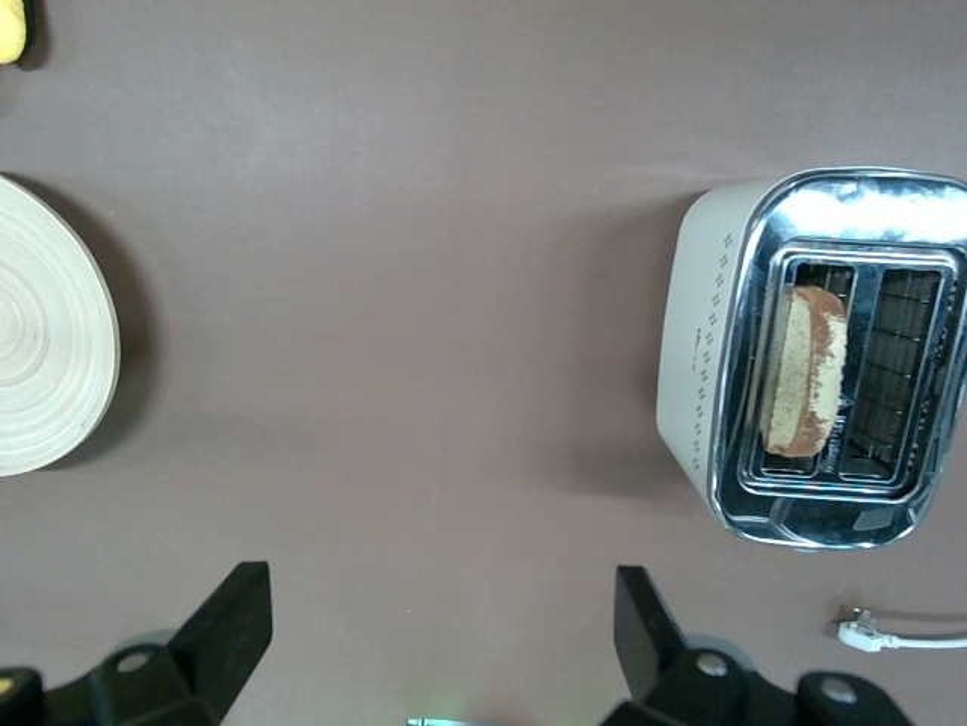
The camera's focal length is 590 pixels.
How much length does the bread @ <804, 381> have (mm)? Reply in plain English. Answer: The overall length of the bread @ <804, 381> works out to 108 millimeters.
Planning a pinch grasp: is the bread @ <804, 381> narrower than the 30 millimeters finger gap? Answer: Nope
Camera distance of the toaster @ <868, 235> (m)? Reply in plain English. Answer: The estimated depth of the toaster @ <868, 235> from the camera is 0.346 meters.
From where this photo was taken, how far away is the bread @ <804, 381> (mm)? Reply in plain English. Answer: The bread @ <804, 381> appears at a camera distance of 350 millimeters.
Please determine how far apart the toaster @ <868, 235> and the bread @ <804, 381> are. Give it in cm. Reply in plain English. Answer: The 3D distance between the toaster @ <868, 235> and the bread @ <804, 381> comes to 9.5 centimeters.
